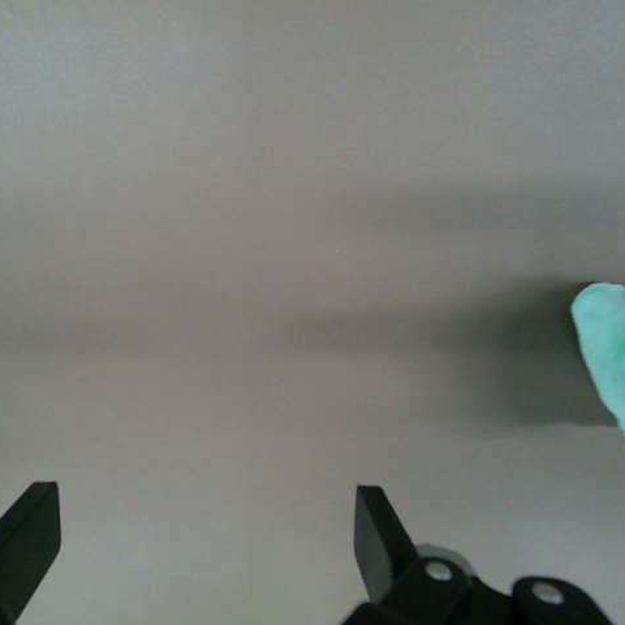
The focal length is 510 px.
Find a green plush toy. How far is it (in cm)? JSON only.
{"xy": [620, 358], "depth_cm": 33.3}
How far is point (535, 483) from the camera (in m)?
0.451
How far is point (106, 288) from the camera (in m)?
0.413
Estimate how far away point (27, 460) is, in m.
0.482
